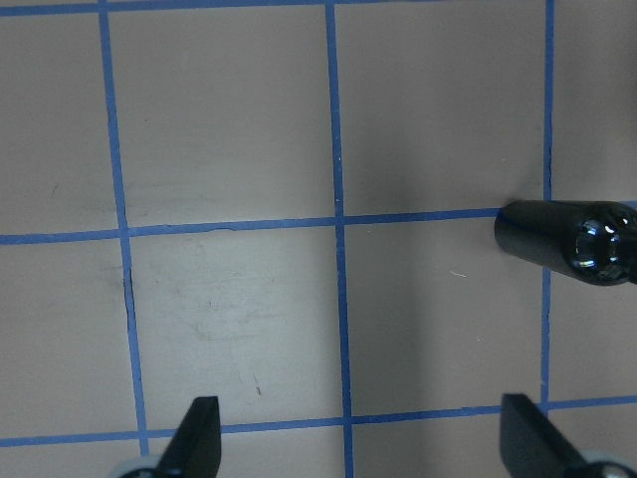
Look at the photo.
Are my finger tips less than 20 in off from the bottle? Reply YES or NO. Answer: YES
